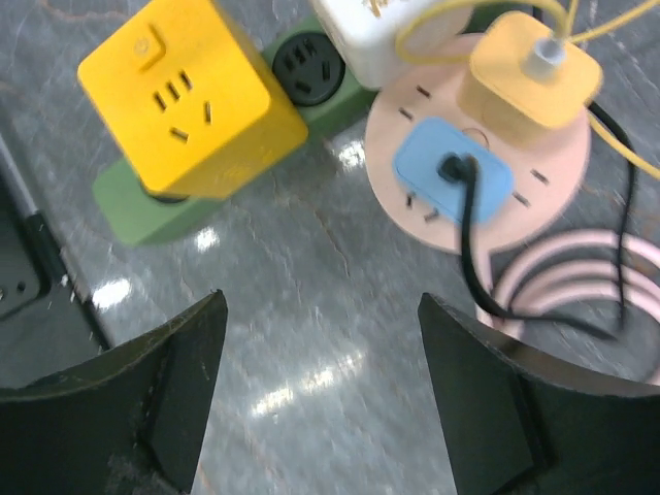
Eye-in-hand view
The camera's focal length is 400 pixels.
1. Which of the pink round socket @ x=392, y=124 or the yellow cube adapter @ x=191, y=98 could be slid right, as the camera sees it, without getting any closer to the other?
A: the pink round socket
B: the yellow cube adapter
A: the pink round socket
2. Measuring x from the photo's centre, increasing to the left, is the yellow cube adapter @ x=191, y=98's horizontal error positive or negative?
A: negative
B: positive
B: positive
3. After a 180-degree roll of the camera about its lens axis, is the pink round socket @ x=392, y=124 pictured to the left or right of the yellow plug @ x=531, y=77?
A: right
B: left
A: right
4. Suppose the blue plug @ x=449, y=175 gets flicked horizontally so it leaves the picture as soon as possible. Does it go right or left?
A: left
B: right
B: right
